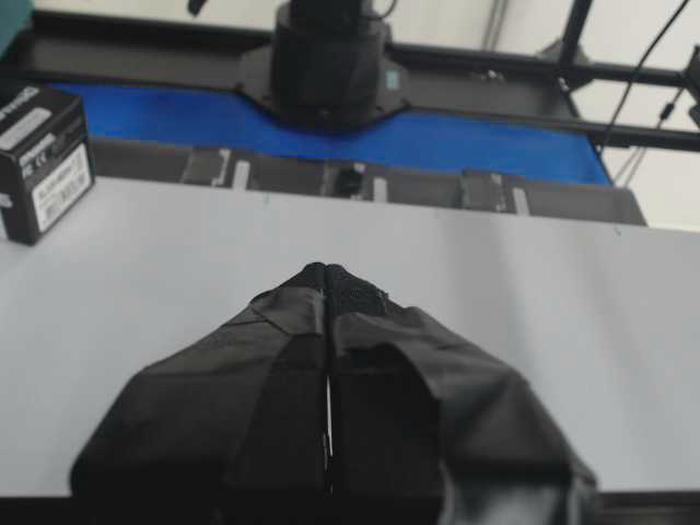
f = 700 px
Query: how far between the point at (260, 109) and the placed box at (45, 162)
Answer in cm. No need to be exact. Don't use digits.
Result: Forty-three centimetres.
Query: Give me the range from the camera to the point at (118, 181). Answer in cm. No need to be exact. Don't use digits.
Result: Thirty-nine centimetres.
Query: Give the depth of the placed box at (45, 162) relative to the camera. Answer in cm. No need to be exact. Don't use digits.
Result: Thirty-three centimetres.
Query: Which is more close to camera, the point at (564, 119) or the point at (368, 247)?
Result: The point at (368, 247).
Query: What's the z-distance of the point at (685, 190) from the camera in cm? No need to be exact. Don't use digits.
Result: One hundred eighty-five centimetres.
Query: Tell me: the point at (83, 251) or the point at (243, 127), which is nearer the camera?
Result: The point at (83, 251).
Query: Please verify whether the lens is less than 42 centimetres from the point at (260, 109). True or false?
Result: False.
